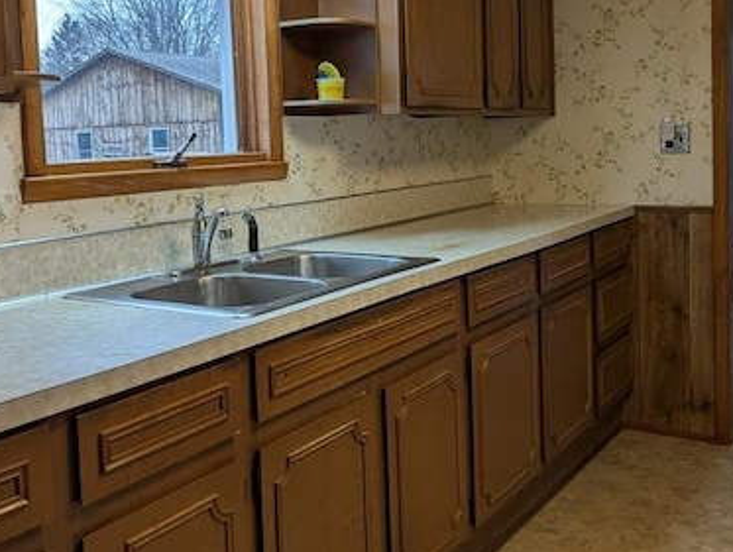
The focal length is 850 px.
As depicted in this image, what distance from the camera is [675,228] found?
356 centimetres

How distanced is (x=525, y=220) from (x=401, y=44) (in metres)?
0.92

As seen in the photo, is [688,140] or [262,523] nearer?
[262,523]

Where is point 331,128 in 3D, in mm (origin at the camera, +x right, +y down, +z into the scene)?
(-121, -503, 2869)

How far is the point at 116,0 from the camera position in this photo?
2.22 metres

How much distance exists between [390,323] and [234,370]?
0.53 m

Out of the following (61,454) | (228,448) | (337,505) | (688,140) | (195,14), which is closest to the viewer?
(61,454)

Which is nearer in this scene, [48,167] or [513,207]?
[48,167]

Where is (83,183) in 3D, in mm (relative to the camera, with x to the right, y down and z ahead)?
(-681, -223, 2036)

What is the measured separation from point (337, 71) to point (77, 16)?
862mm

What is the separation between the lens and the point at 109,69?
2.21 m

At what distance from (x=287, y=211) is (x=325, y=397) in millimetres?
954

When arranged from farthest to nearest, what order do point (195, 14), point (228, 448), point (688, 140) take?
point (688, 140) > point (195, 14) > point (228, 448)

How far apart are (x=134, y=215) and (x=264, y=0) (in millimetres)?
803

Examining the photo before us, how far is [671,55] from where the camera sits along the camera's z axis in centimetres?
349

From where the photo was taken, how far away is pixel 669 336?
364 cm

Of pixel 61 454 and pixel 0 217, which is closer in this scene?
pixel 61 454

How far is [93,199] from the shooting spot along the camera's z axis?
2.07 m

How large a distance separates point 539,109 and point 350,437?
84.0 inches

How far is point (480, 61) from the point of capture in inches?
120

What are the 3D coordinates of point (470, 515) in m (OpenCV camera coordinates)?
(0.29, 0.66, 2.44)

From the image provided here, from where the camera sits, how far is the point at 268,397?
166cm

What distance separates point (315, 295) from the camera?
182 centimetres
